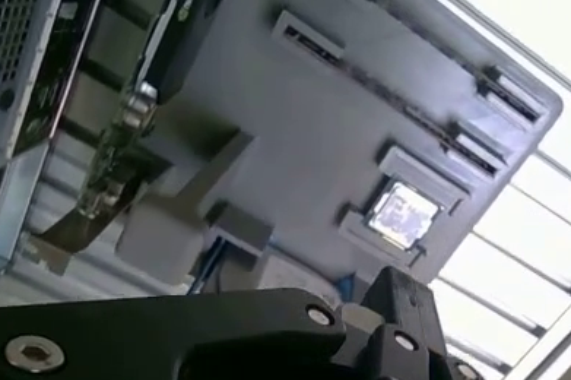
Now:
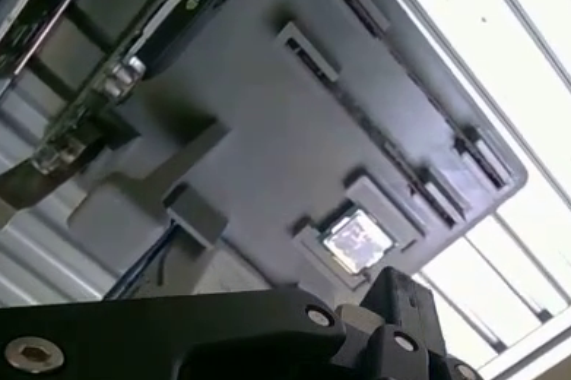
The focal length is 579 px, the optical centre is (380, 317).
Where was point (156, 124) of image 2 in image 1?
[187, 150]
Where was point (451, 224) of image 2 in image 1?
[494, 173]
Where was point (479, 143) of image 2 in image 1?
[502, 80]
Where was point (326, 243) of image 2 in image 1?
[372, 224]
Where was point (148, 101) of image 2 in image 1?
[174, 129]
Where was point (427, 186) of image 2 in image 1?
[458, 139]
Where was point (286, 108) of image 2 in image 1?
[302, 100]
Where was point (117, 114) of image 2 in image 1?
[145, 148]
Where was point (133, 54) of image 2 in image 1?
[142, 81]
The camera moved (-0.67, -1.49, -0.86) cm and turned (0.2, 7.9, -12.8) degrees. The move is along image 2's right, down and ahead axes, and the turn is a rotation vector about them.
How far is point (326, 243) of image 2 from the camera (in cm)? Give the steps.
In image 1: (372, 224)
Lens distortion: small
Without the rotation = (372, 224) rotated by (-0.2, -7.9, 12.8) degrees = (313, 217)
Parallax in y = 217 - 243 = -26 px
Pixels from centre = 217 - 317 = -100 px
Depth = (focal length · move down - pixels from centre · move ahead) / parallax = (579 · (-1.49) - (-100) · (-0.86)) / (-26) = (-862.71 - 86) / (-26) = -948.71 / (-26) = 36.5 cm
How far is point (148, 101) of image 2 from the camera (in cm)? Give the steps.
In image 1: (174, 129)
Lens distortion: small
Without the rotation = (174, 129) rotated by (-0.2, -7.9, 12.8) degrees = (130, 68)
Parallax in y = 68 - 101 = -33 px
Pixels from centre = 68 - 317 = -249 px
Depth = (focal length · move down - pixels from centre · move ahead) / parallax = (579 · (-1.49) - (-249) · (-0.86)) / (-33) = (-862.71 - 214.14) / (-33) = -1076.85 / (-33) = 32.6 cm
